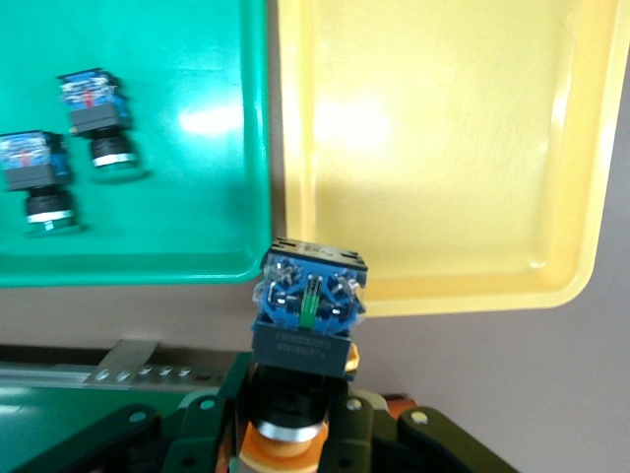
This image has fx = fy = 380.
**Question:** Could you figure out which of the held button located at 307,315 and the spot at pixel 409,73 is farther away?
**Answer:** Probably the spot at pixel 409,73.

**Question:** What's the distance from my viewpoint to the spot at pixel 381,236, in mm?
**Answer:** Somewhere near 337 mm.

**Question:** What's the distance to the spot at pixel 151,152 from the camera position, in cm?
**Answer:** It's about 31 cm away.

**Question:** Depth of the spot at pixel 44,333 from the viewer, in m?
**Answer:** That's 0.33 m.

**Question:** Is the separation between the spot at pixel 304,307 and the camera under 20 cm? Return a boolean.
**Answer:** true

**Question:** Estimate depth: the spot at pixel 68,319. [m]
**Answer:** The camera is 0.33 m from the spot at pixel 68,319.

